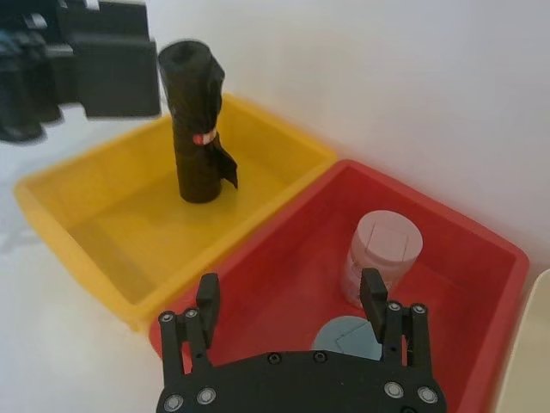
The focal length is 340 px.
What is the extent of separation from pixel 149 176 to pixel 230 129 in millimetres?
113

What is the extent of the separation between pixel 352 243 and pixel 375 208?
0.084 meters

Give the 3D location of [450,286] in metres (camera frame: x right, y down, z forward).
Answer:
(0.163, 0.075, 0.314)

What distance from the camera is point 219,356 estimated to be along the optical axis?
0.266 meters

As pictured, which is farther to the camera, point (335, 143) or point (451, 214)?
point (335, 143)

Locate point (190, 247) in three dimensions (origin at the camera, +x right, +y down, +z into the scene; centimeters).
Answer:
(-8.5, 4.0, 33.3)

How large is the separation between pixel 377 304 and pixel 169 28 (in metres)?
0.428

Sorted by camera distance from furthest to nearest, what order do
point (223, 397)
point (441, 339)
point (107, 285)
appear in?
point (441, 339) → point (107, 285) → point (223, 397)

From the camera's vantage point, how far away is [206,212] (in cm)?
36.4

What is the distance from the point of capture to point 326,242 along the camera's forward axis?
343 mm

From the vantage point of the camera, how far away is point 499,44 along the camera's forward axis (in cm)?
23.2

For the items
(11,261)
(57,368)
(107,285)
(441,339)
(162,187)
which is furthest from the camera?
(162,187)

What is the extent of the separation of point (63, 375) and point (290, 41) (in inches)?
13.74

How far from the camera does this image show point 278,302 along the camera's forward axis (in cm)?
29.7

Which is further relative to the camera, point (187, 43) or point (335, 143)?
point (335, 143)

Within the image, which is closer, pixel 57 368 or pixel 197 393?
pixel 197 393

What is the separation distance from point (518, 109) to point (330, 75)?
16.0cm

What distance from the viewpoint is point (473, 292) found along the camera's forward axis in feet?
0.995

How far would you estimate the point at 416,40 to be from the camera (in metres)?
0.263

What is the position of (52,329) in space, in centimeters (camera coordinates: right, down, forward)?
(-18.2, 10.1, 27.2)

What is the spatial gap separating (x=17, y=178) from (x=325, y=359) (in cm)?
41.9

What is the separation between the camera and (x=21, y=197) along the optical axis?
0.272 m

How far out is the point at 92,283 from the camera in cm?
22.9
